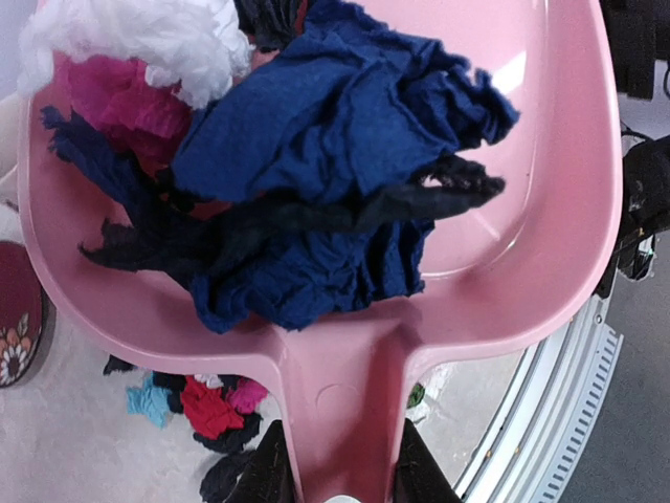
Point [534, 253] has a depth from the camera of 0.09 meters.
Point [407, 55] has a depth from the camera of 0.06 meters.
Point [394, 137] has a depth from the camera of 0.06 meters.
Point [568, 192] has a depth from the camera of 0.08 meters.
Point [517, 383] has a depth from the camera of 0.32 meters.
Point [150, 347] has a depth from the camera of 0.07 meters.
